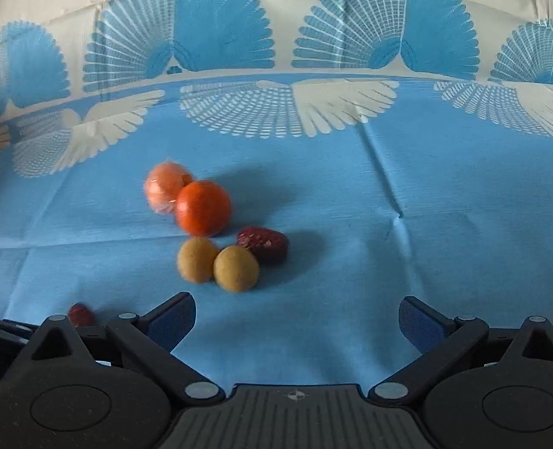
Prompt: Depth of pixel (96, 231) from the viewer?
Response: approximately 23.6 cm

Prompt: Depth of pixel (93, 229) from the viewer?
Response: approximately 23.9 cm

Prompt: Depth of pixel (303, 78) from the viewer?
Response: approximately 37.7 cm

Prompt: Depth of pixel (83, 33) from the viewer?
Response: approximately 33.4 cm

